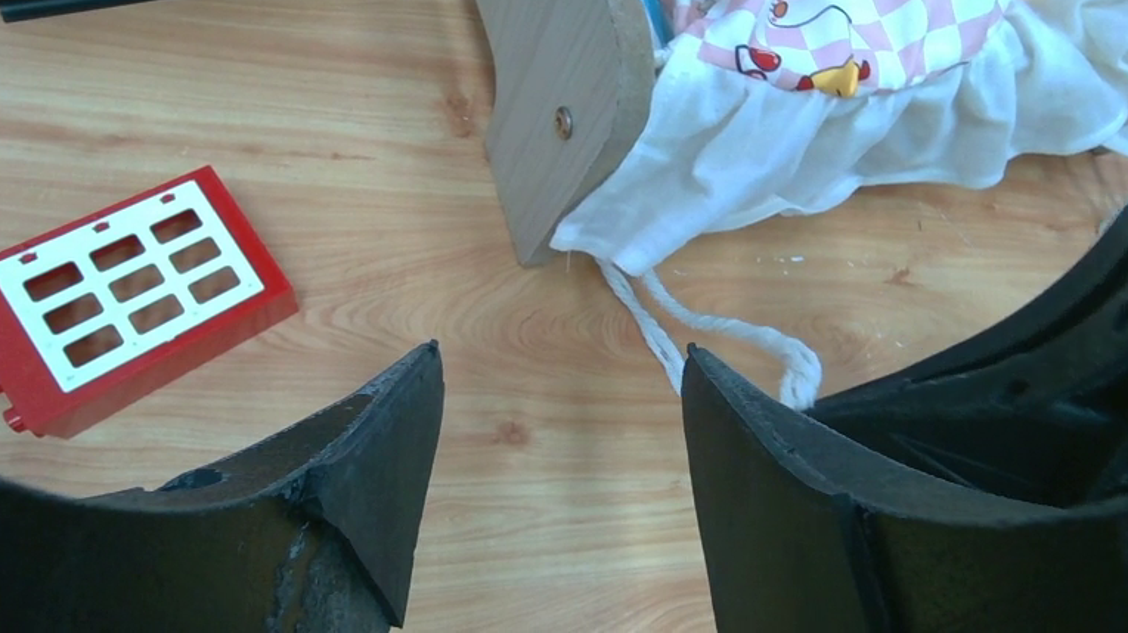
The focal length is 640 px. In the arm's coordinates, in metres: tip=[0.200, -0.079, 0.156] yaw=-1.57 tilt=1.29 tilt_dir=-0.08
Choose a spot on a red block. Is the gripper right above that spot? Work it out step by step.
Red block: at (120, 300)
Going straight down, the gripper lands at: (467, 445)
Gap right in the picture ≈ -0.135 m
Gap up in the picture ≈ 0.040 m
Picture right, in the arm's axes = (cos(yaw), sin(yaw)) = (cos(-1.57), sin(-1.57)) = (0.001, -1.000)
Picture up, in the arm's axes = (-sin(yaw), cos(yaw)) = (1.000, 0.001)
Move = gap right * picture right + gap up * picture up = -0.135 * (0.001, -1.000) + 0.040 * (1.000, 0.001) = (0.040, 0.135) m
New position = tip + move = (0.200, -0.079) + (0.040, 0.135) = (0.240, 0.056) m
Length of the move = sqrt(0.040^2 + 0.135^2) = 0.141 m
Lined up (within 0.02 m)? 0.141 >= 0.02, so no
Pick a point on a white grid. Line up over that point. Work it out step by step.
White grid: at (71, 248)
Going straight down, the gripper lands at: (467, 445)
Gap right in the picture ≈ -0.155 m
Gap up in the picture ≈ 0.057 m
Picture right, in the arm's axes = (cos(yaw), sin(yaw)) = (cos(-1.57), sin(-1.57)) = (0.001, -1.000)
Picture up, in the arm's axes = (-sin(yaw), cos(yaw)) = (1.000, 0.001)
Move = gap right * picture right + gap up * picture up = -0.155 * (0.001, -1.000) + 0.057 * (1.000, 0.001) = (0.057, 0.155) m
New position = tip + move = (0.200, -0.079) + (0.057, 0.155) = (0.257, 0.076) m
Length of the move = sqrt(0.057^2 + 0.155^2) = 0.165 m
Lined up already (within 0.02 m)? 0.165 >= 0.02, so no
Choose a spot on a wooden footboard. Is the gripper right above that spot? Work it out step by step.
Wooden footboard: at (563, 14)
Going straight down, the gripper lands at: (467, 445)
Gap right in the picture ≈ 0.006 m
Gap up in the picture ≈ 0.131 m
Picture right, in the arm's axes = (cos(yaw), sin(yaw)) = (cos(-1.57), sin(-1.57)) = (0.001, -1.000)
Picture up, in the arm's axes = (-sin(yaw), cos(yaw)) = (1.000, 0.001)
Move = gap right * picture right + gap up * picture up = 0.006 * (0.001, -1.000) + 0.131 * (1.000, 0.001) = (0.131, -0.006) m
New position = tip + move = (0.200, -0.079) + (0.131, -0.006) = (0.331, -0.085) m
Length of the move = sqrt(0.131^2 + (-0.006)^2) = 0.131 m
Lined up (within 0.02 m)? 0.131 >= 0.02, so no
